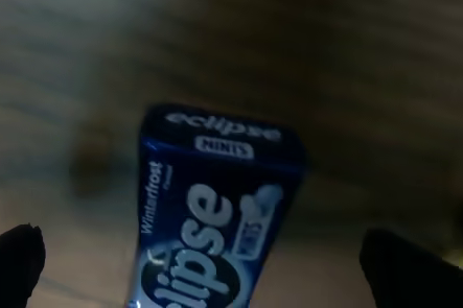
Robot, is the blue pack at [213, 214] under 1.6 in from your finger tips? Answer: Yes.
